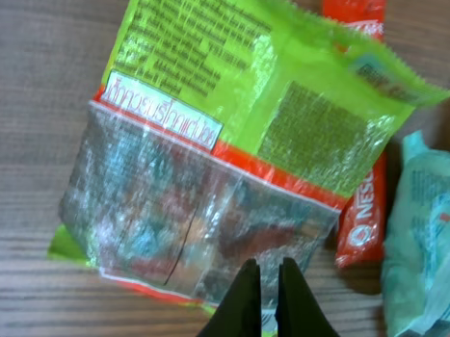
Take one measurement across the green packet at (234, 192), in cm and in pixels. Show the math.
Real size ≈ 13.7 cm
Edges: (192, 302), (304, 11)
Size in the image = √((304 − 192)² + (302 − 11)²) = 312 px
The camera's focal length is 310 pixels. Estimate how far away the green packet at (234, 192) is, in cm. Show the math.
Depth = focal length × real size ÷ size in the image = 310 × 13.7 ÷ 312 = 13.6 cm
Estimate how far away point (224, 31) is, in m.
0.131
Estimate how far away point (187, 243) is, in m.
0.137
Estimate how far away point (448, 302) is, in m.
0.175
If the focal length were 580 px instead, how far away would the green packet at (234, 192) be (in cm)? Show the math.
Depth = focal length × real size ÷ size in the image = 580 × 13.7 ÷ 312 = 25.5 cm
